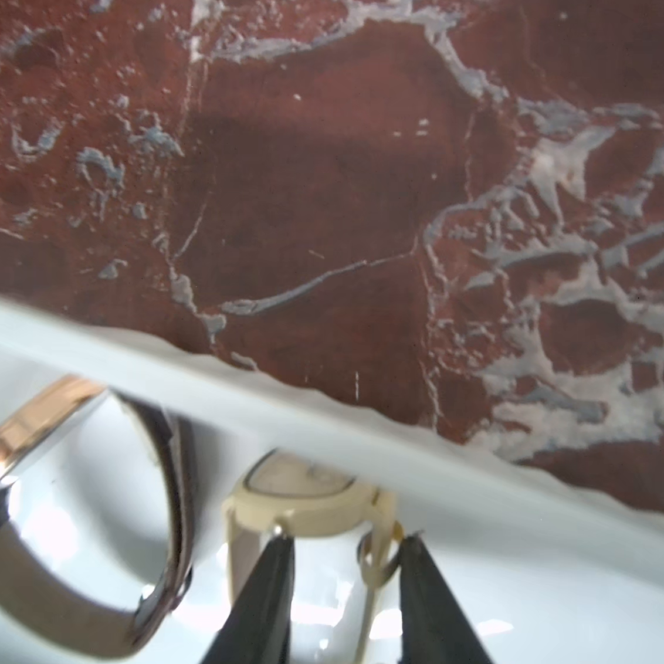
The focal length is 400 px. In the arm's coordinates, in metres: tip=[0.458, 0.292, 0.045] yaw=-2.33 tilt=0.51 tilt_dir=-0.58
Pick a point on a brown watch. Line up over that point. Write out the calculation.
Brown watch: pixel (63, 534)
Where the gripper would land: (351, 516)
Gap right in the picture ~ -0.091 m
Gap up in the picture ~ -0.009 m
Picture right, in the arm's axes = (cos(yaw), sin(yaw)) = (cos(-2.33), sin(-2.33)) = (-0.688, -0.725)
Picture up, in the arm's axes = (-sin(yaw), cos(yaw)) = (0.725, -0.688)
Move = gap right * picture right + gap up * picture up = -0.091 * (-0.688, -0.725) + (-0.009) * (0.725, -0.688) = (0.056, 0.072) m
Goal = tip + move = (0.458, 0.292) + (0.056, 0.072) = (0.514, 0.364) m
Distance to move = sqrt(0.056**2 + 0.072**2) = 0.091 m
Lined up before moving (within 0.02 m)? 0.091 >= 0.02, so no
